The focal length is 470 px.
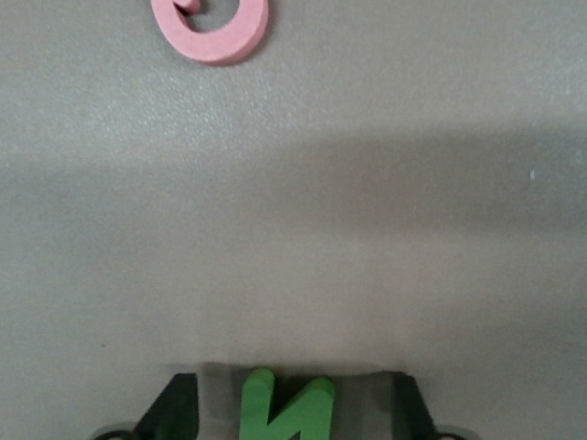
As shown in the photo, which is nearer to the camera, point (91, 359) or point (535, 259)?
point (535, 259)

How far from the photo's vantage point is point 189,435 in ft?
0.49

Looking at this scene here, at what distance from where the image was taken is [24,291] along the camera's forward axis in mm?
166

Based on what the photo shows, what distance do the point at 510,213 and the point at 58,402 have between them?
0.552 ft

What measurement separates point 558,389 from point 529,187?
6.7 cm

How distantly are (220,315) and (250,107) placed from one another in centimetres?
6.8

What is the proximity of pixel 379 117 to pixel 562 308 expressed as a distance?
0.08 meters

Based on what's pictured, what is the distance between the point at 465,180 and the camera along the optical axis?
0.14 m

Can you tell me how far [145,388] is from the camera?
0.17 meters

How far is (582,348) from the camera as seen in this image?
14.0 cm

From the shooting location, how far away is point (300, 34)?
13.8 cm

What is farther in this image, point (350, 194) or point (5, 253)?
point (5, 253)

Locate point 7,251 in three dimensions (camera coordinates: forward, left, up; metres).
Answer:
(0.164, 0.097, -0.011)

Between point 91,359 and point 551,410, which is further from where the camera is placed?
point 91,359

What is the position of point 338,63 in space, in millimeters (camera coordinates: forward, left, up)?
(137, -13, 46)

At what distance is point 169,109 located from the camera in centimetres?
14.7

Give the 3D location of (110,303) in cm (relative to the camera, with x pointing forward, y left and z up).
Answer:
(16.2, 6.2, -2.8)

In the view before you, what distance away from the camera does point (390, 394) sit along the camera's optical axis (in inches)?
5.99

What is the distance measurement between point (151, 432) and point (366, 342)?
6.9 cm

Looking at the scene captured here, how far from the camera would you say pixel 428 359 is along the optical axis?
0.486ft

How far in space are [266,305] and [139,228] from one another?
0.05 metres
